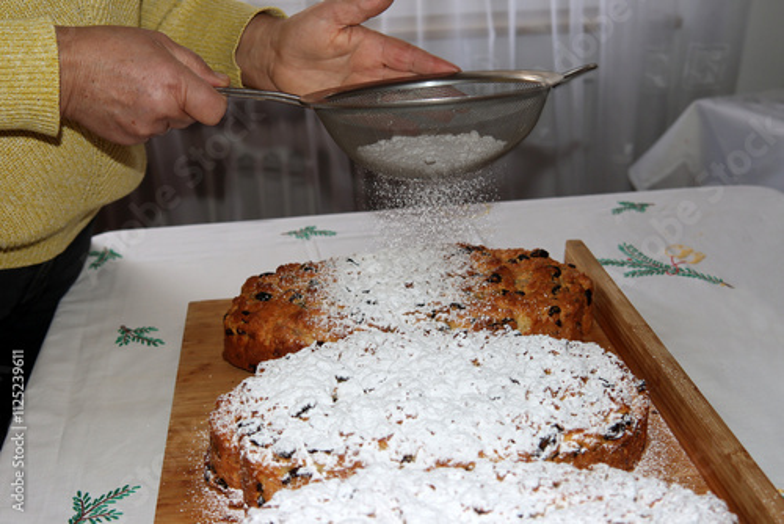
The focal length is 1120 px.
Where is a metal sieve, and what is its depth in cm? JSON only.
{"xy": [428, 118], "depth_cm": 80.9}
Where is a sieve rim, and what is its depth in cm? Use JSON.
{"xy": [430, 80], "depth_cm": 87.0}
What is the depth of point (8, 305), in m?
0.82
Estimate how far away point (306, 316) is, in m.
0.78
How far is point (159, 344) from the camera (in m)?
0.83
